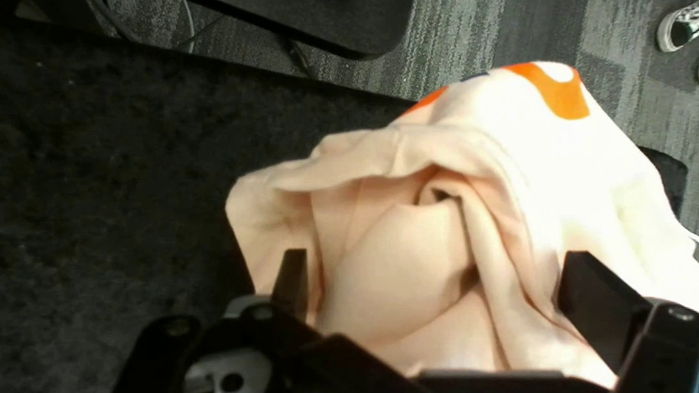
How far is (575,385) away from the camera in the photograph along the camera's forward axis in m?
0.093

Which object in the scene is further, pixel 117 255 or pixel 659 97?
pixel 659 97

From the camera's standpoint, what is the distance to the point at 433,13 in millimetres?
1217

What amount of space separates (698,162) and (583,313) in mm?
1763

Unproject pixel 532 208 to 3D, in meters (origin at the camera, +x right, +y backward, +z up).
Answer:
(0.059, -0.153, -0.004)

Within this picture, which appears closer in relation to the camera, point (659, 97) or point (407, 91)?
point (407, 91)

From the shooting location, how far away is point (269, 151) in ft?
0.605

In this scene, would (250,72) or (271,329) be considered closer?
(271,329)

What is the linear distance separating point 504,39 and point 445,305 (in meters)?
1.282

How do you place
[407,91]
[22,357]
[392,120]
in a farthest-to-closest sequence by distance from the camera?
[407,91] > [392,120] > [22,357]

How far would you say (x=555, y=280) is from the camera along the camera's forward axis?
0.521 feet

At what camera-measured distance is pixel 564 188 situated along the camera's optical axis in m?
0.173

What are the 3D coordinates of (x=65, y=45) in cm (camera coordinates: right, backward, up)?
(-9.6, -16.0, 5.1)

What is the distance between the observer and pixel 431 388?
90mm

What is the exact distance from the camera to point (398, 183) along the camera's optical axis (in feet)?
0.546

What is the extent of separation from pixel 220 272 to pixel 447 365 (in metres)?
0.089

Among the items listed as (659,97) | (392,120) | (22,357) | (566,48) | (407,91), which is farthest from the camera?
(659,97)

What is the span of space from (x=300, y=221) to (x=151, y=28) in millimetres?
980

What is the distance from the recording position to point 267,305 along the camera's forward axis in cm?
11.7

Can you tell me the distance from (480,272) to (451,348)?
0.026 m

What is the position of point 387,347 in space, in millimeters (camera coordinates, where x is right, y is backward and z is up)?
(13, -158, -50)

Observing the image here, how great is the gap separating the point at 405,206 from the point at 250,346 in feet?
0.240

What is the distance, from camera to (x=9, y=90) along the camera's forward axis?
6.09 inches
